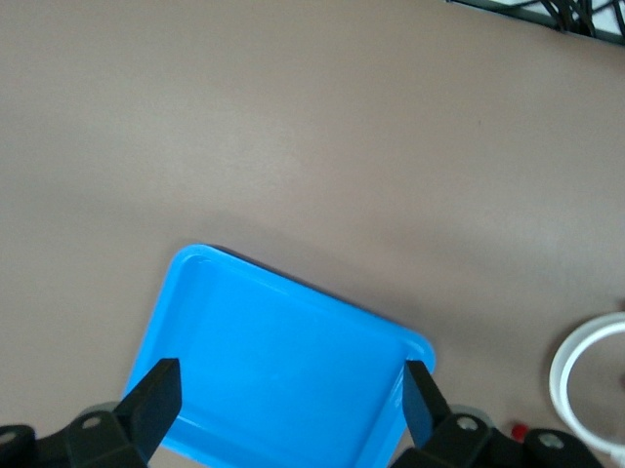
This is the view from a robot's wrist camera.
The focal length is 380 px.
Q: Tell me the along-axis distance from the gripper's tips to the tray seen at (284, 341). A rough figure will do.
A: 30 centimeters
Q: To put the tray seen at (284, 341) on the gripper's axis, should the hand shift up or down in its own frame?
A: down
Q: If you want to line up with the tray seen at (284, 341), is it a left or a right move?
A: left
